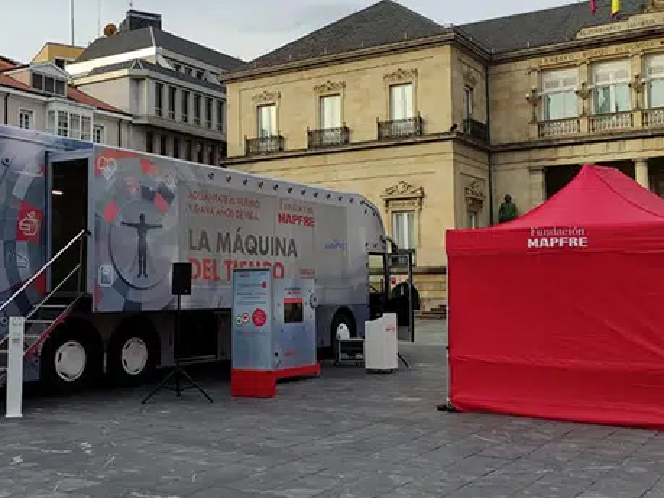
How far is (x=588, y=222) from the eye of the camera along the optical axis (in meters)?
11.0

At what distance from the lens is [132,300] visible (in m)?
13.0

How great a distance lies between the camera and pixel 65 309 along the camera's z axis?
12021 mm

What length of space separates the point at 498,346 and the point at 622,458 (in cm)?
300

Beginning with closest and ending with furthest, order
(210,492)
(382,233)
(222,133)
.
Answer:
1. (210,492)
2. (382,233)
3. (222,133)

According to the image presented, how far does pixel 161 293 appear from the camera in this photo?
535 inches

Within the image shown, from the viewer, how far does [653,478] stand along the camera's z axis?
773cm

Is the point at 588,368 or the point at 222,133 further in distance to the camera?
the point at 222,133

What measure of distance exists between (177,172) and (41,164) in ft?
7.92

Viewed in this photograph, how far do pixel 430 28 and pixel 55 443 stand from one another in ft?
117

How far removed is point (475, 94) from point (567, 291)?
3325 centimetres

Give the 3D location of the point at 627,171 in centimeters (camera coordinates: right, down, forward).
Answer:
(1441, -382, 4262)

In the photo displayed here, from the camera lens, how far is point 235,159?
46523mm

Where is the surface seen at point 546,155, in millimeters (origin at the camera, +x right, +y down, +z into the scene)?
(10569, -4647, 42765)

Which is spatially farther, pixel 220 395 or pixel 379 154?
pixel 379 154

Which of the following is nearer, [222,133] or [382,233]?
[382,233]

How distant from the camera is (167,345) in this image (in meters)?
14.6

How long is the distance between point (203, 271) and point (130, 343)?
6.03 ft

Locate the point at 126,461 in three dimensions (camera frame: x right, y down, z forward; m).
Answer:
(-1.98, 2.04, 8.09)

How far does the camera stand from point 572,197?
38.7ft

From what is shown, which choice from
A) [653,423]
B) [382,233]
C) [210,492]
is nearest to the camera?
[210,492]

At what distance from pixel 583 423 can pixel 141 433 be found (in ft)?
17.7

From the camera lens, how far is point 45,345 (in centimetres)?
1224
